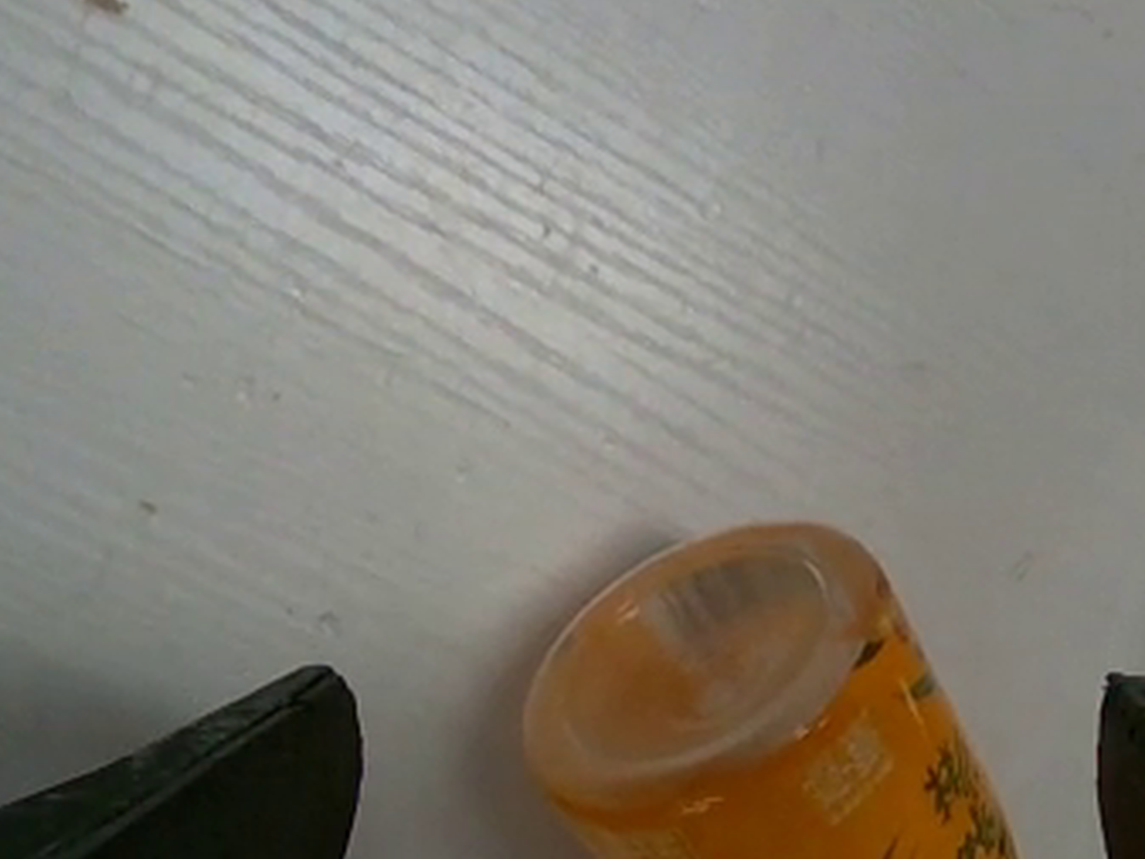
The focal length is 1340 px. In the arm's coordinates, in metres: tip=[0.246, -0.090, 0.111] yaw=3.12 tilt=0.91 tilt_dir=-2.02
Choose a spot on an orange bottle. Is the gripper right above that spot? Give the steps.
Orange bottle: at (745, 741)
Spot straight below the gripper: (483, 604)
Error right in the picture ≈ 0.017 m
Error up in the picture ≈ -0.012 m
Picture right, in the arm's axes = (cos(yaw), sin(yaw)) = (cos(3.12), sin(3.12)) = (-1.000, 0.022)
Picture up, in the arm's axes = (-sin(yaw), cos(yaw)) = (-0.022, -1.000)
Move = error right · picture right + error up · picture up = 0.017 · (-1.000, 0.022) + (-0.012) · (-0.022, -1.000) = (-0.017, 0.012) m
Target = tip + move = (0.246, -0.090) + (-0.017, 0.012) = (0.229, -0.078) m
Distance to move = √((-0.017)² + 0.012²) = 0.021 m
Lined up (within 0.02 m)? 0.021 ≥ 0.02, so no
